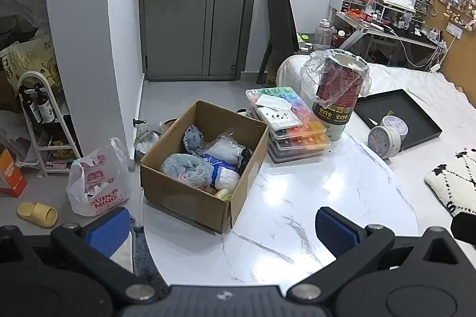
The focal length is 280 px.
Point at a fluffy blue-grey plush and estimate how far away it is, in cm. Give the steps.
Location: (191, 170)
Edge pixels: (166, 158), (211, 178)
Apparent size = √((211 − 166)² + (178 − 158)²) = 49 px
True size ≈ 8.1 cm
Distance from the camera = focal length × true size / apparent size = 280 × 8.1 / 49 = 46.3 cm
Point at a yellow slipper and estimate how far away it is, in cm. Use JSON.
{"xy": [39, 214], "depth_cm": 109.5}
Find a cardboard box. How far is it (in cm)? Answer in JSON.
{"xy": [189, 202], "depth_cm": 42.3}
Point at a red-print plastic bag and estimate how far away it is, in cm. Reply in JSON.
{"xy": [98, 178], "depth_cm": 111.1}
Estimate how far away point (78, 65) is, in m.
1.01
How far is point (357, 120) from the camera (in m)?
1.19
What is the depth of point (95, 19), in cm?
90.3
